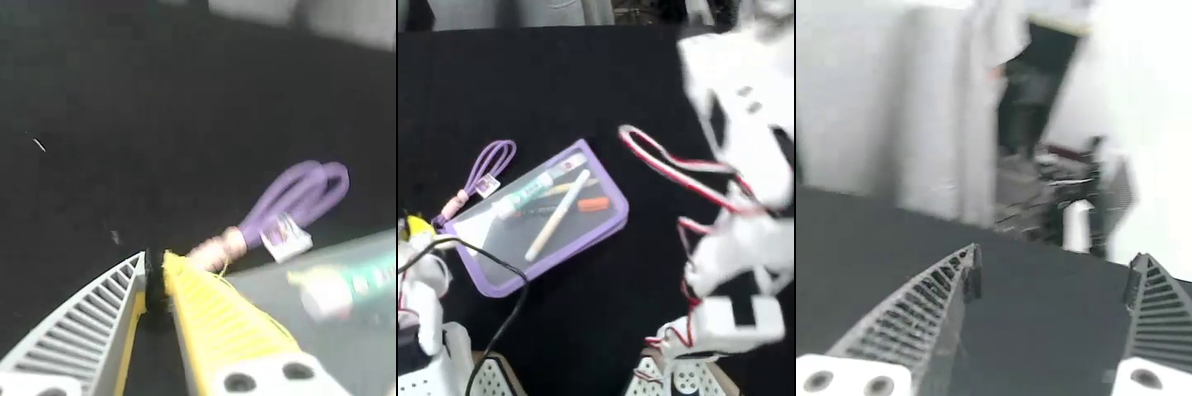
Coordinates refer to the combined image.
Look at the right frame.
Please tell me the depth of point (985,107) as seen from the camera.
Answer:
It's roughly 741 mm from the lens.
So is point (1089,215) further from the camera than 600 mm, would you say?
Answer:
yep
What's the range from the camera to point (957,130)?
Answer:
The camera is 720 mm from point (957,130).
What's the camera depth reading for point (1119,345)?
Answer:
Its depth is about 462 mm.
